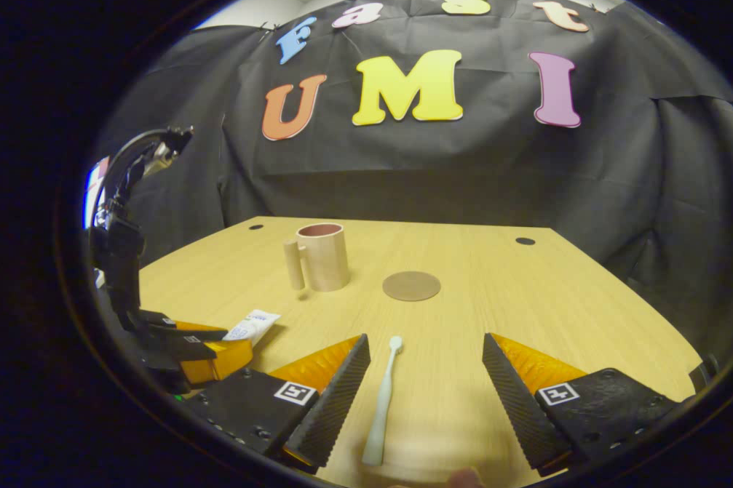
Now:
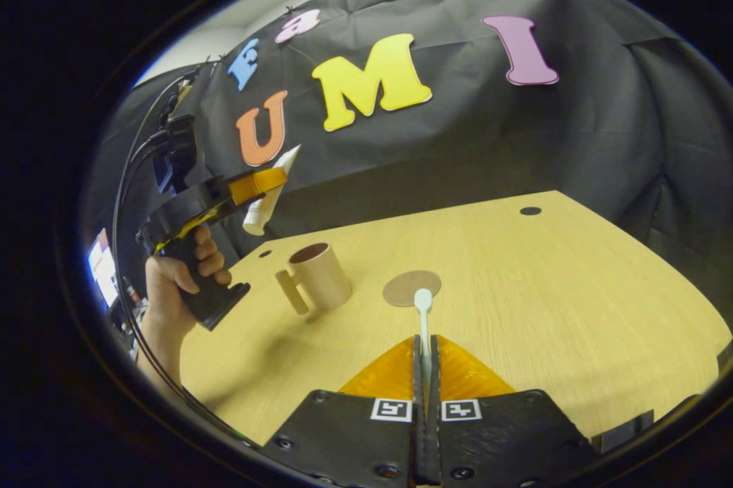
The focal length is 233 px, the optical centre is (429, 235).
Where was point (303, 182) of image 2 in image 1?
[315, 167]
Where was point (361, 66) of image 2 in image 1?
[405, 71]
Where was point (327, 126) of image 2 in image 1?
[356, 119]
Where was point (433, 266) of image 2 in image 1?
[433, 270]
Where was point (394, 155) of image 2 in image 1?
[411, 162]
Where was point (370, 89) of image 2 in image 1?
[407, 95]
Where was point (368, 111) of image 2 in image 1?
[399, 116]
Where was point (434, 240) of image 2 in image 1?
[432, 248]
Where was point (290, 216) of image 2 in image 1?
[291, 196]
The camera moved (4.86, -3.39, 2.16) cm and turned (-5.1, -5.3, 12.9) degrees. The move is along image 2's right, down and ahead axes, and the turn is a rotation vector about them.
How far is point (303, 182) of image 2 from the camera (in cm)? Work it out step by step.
Match in image 1: (315, 167)
Lens distortion: too large to triangulate
Estimated depth ~ 70.5 cm
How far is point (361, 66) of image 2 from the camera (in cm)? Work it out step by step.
Match in image 1: (405, 71)
Lens distortion: too large to triangulate
Estimated depth ~ 51.3 cm
